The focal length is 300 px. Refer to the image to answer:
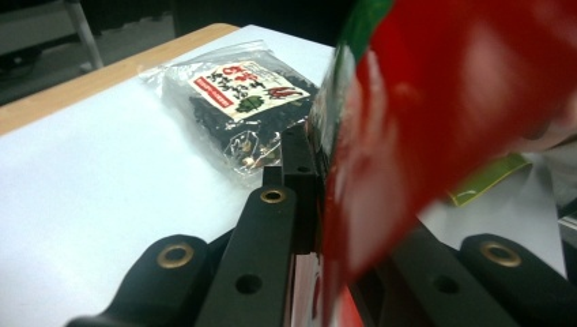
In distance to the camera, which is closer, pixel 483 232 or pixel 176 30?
pixel 483 232

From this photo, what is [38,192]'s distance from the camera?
0.827 ft

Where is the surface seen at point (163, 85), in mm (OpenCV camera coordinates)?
(-159, -100, 374)

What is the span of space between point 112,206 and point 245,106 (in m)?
0.16

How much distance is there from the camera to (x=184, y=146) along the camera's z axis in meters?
0.31

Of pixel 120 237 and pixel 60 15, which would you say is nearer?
pixel 120 237

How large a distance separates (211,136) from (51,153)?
0.521 feet

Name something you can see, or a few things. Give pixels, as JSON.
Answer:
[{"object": "red bag", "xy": [442, 101]}]

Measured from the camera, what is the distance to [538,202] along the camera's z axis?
285mm

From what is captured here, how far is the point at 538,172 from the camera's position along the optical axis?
31.8 centimetres

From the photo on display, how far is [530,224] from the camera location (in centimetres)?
26.4

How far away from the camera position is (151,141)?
0.31 metres

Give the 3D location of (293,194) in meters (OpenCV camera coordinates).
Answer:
(0.001, 0.008, 0.077)

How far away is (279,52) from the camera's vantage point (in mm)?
494

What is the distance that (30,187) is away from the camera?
0.841 ft

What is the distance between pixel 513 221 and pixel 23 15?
1895mm

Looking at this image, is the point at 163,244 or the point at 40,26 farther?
the point at 40,26

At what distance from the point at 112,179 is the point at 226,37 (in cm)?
36.2
